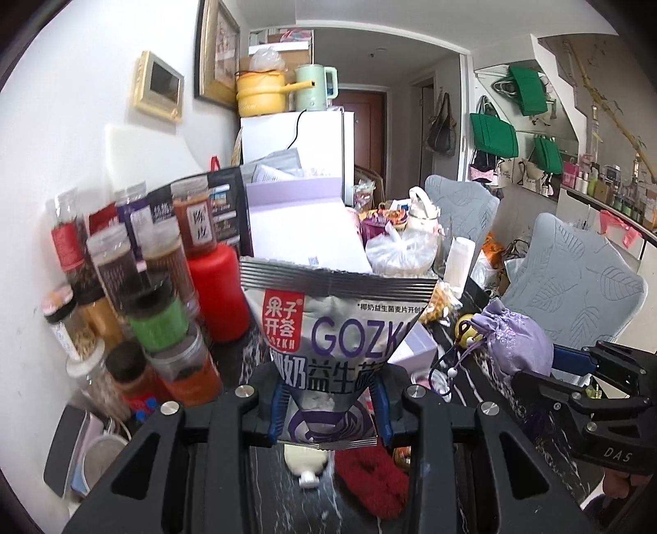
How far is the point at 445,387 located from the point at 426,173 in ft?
10.03

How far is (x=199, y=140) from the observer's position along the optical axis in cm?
68.8

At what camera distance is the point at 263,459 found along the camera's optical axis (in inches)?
9.26

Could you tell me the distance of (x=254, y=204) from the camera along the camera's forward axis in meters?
0.55

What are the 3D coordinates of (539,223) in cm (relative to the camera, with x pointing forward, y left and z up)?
(54.3, -63.5, 16.2)

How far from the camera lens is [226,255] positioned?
0.37 metres

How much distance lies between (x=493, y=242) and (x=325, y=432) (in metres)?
2.33

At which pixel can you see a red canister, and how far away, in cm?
[216, 294], 36.0 cm

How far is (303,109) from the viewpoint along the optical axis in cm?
94.5

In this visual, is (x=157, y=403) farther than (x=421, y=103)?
No

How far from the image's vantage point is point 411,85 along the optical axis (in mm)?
2434

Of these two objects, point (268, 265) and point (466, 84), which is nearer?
point (268, 265)

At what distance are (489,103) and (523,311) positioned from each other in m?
1.91

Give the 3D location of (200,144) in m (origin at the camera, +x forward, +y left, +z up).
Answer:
(0.696, 0.434, 0.455)

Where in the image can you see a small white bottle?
(308, 462)

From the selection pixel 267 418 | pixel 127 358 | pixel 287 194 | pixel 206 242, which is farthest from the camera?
pixel 287 194

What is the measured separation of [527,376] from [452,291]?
417 millimetres

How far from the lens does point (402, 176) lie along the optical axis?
335.5cm

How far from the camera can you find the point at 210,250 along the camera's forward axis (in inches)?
14.12
